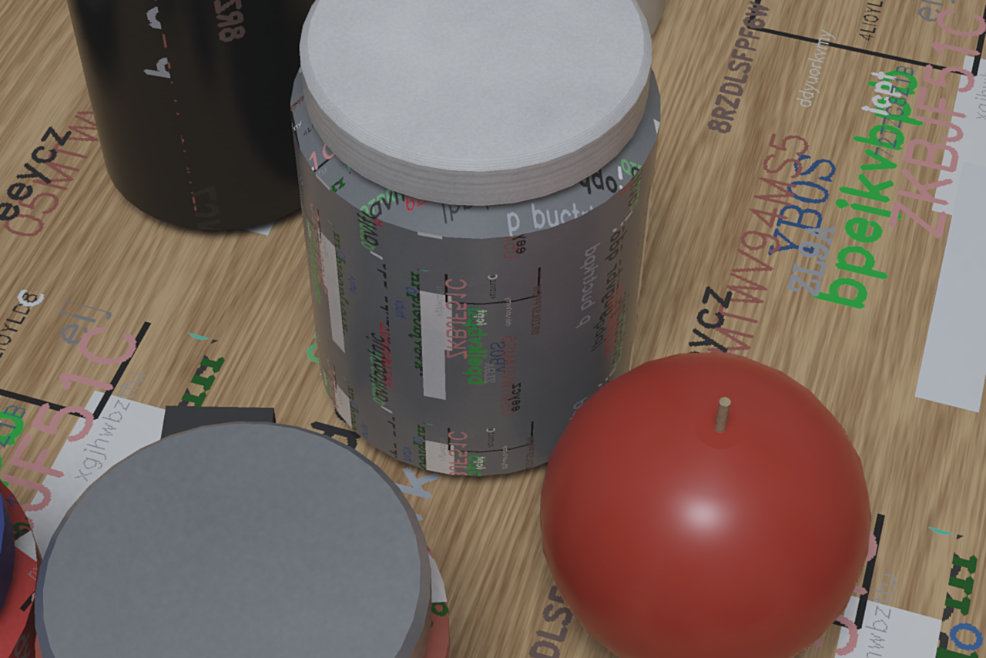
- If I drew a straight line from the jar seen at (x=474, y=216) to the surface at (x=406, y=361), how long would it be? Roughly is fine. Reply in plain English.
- About 6 cm.
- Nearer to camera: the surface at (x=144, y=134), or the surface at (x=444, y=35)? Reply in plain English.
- It looks like the surface at (x=444, y=35) is nearer.
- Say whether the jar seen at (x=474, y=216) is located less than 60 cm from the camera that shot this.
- yes
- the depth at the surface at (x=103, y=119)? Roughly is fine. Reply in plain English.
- Estimated at 51 cm.
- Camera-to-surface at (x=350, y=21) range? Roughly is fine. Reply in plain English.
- 41 cm.
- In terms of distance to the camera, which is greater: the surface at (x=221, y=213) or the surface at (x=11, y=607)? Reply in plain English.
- That's the surface at (x=221, y=213).
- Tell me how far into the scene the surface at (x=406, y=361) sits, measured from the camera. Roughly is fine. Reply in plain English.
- The depth is 44 cm.
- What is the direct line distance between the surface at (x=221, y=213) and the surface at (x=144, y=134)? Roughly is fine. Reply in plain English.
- About 3 cm.
